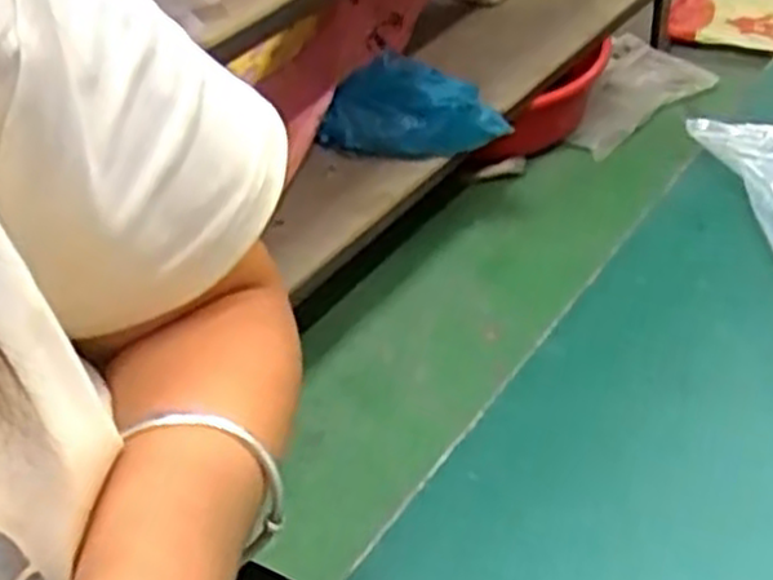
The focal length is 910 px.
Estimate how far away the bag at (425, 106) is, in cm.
139.6
